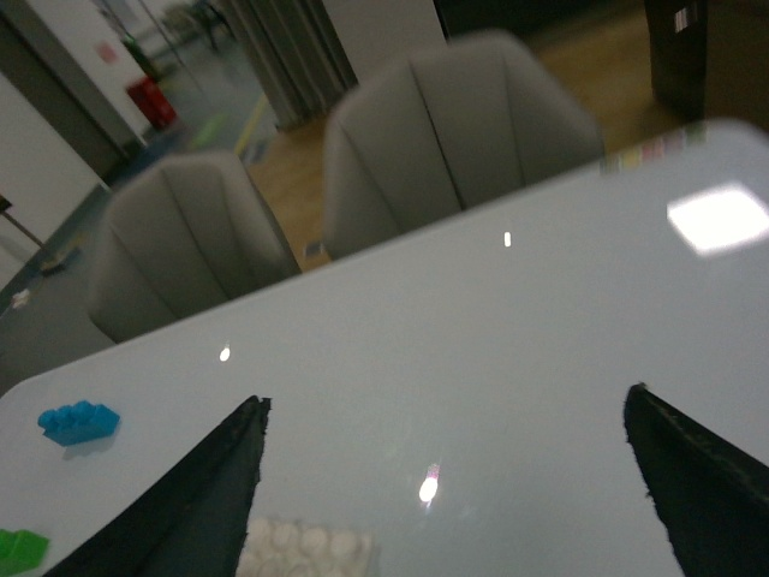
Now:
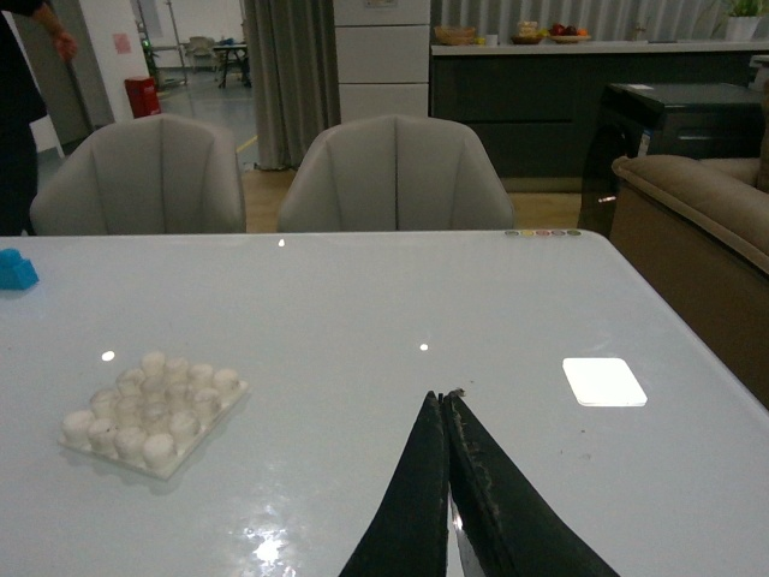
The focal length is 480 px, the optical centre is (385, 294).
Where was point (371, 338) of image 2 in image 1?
[486, 405]
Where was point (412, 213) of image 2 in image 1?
[471, 171]
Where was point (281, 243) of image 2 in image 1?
[338, 274]
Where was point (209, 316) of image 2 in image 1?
[294, 419]
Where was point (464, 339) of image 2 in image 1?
[604, 376]
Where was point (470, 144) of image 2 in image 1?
[513, 62]
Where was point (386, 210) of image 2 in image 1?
[438, 177]
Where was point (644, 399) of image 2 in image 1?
out of view
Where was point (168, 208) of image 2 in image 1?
[210, 262]
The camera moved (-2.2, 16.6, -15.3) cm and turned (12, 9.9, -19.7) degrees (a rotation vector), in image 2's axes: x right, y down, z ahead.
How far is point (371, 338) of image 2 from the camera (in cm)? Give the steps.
Match in image 1: (486, 405)
Lens distortion: small
Without the rotation = (486, 405) rotated by (-12, -9.9, 19.7) degrees = (344, 530)
Shift in y = 530 - 338 = 192 px
Pixels from centre = 530 - 294 = 236 px
Depth = (focal length * move down - pixels from centre * move ahead) / shift = (480 * 16.6 - 236 * (-15.3)) / 192 = (7968 - (-3610.8)) / 192 = 11578.8 / 192 = 60.3 cm
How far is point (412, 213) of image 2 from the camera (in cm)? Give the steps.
Match in image 1: (471, 171)
Lens distortion: small
Without the rotation = (471, 171) rotated by (-12, -9.9, 19.7) degrees = (405, 294)
Shift in y = 294 - 213 = 81 px
Pixels from centre = 294 - 294 = 0 px
Depth = (focal length * move down - pixels from centre * move ahead) / shift = (480 * 16.6 - 0 * (-15.3)) / 81 = (7968 - 0) / 81 = 7968 / 81 = 98.4 cm
